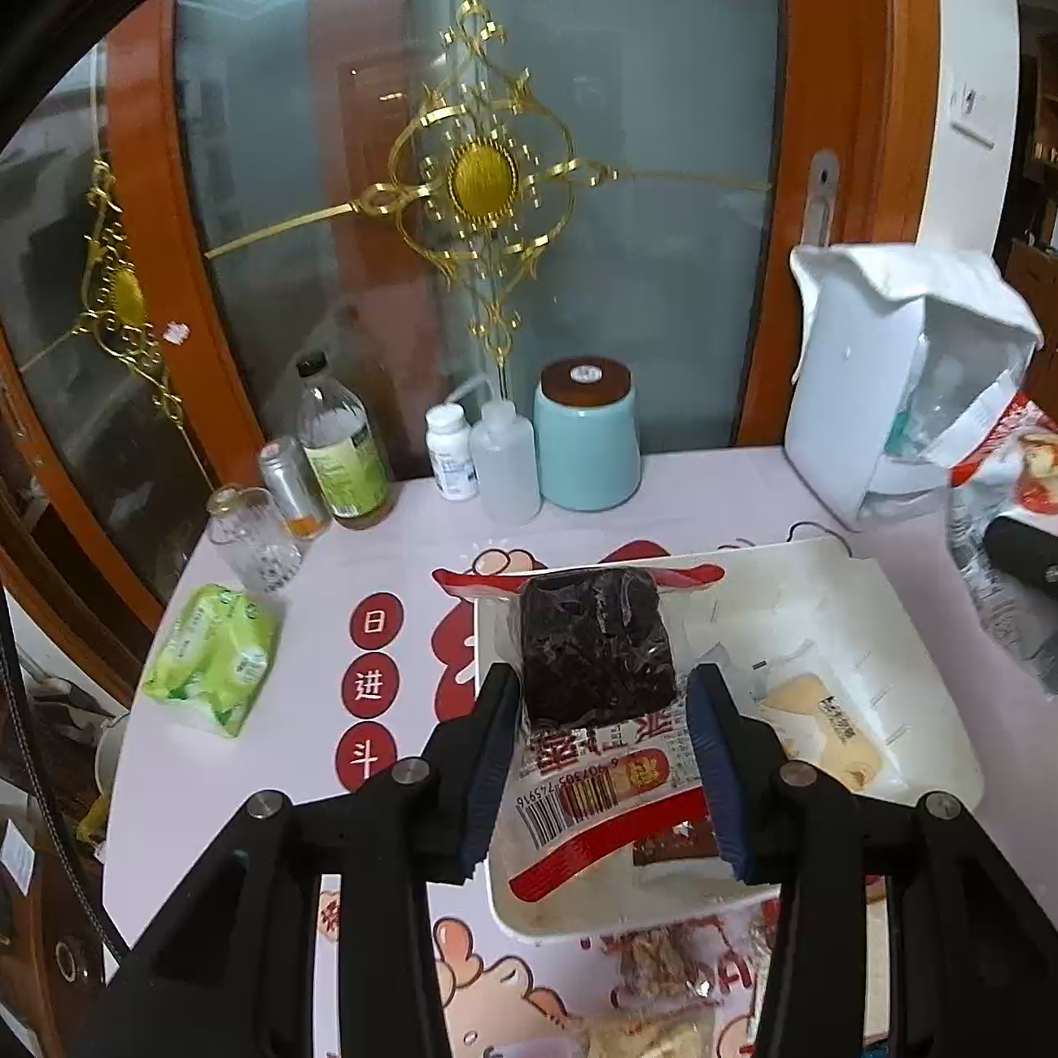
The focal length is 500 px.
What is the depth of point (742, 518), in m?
0.521
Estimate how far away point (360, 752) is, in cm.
34.3
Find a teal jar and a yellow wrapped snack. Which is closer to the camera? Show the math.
Teal jar: at (588, 436), depth ≈ 45.6 cm
Yellow wrapped snack: at (824, 729), depth ≈ 32.6 cm
Depths: 32.6 < 45.6
Closer to the camera: yellow wrapped snack
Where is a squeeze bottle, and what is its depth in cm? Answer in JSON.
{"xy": [503, 465], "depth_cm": 46.0}
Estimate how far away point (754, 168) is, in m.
0.384
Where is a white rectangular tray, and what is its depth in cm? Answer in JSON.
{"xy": [918, 652], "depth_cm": 30.9}
